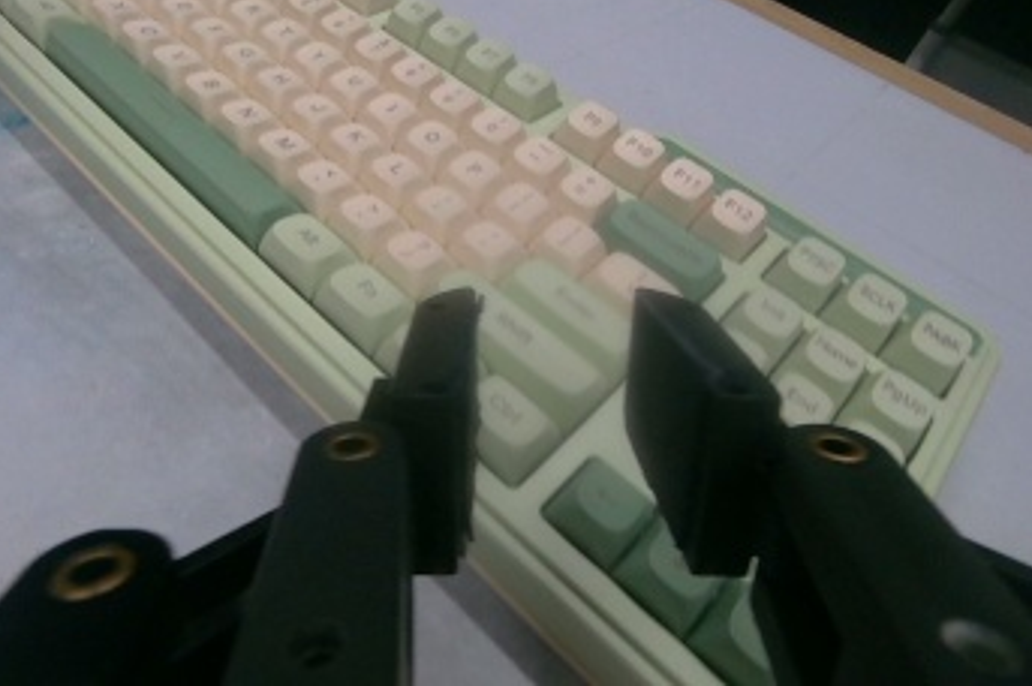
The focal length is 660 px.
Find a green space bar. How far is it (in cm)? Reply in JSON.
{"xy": [242, 197], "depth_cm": 17.7}
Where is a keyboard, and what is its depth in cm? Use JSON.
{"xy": [359, 166], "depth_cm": 19.6}
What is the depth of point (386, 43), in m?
0.231
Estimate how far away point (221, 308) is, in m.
0.180
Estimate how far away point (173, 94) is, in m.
0.208
